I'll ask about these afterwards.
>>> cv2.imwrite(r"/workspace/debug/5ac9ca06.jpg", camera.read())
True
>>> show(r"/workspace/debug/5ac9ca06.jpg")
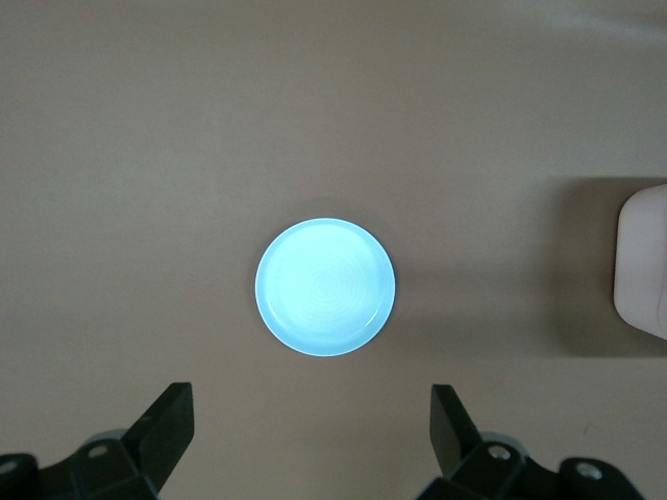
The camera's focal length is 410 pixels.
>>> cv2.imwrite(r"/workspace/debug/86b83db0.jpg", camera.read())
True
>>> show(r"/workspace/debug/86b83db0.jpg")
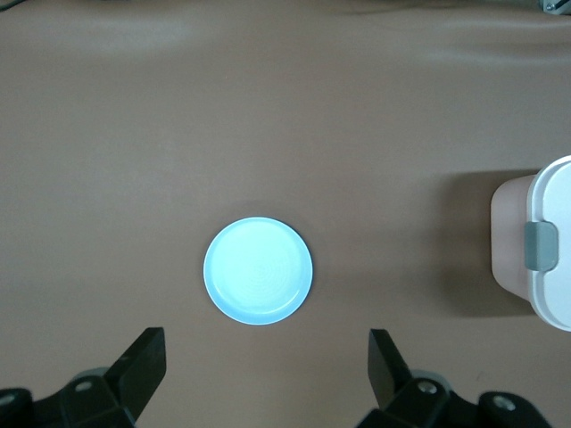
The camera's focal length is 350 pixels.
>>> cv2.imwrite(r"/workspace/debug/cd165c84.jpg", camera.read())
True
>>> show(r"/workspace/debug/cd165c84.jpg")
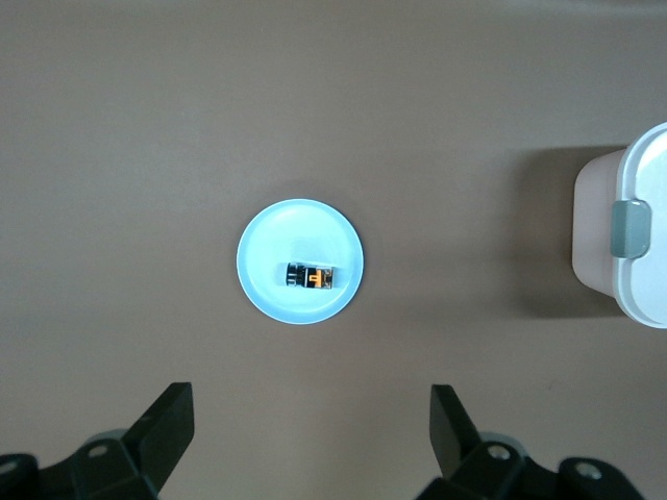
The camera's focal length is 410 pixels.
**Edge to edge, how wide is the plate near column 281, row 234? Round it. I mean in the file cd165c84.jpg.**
around 19 centimeters

